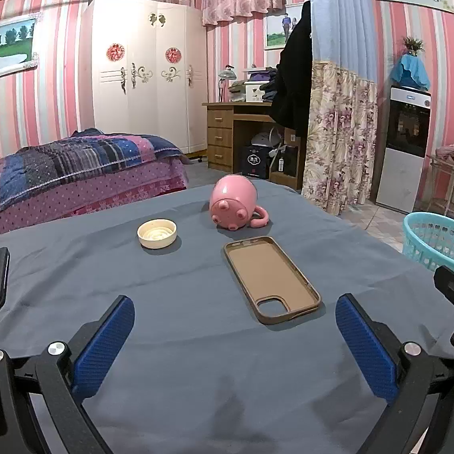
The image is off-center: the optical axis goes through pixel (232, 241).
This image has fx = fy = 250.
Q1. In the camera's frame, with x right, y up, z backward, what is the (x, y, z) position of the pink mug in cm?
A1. (-0.1, 4.0, -37.6)

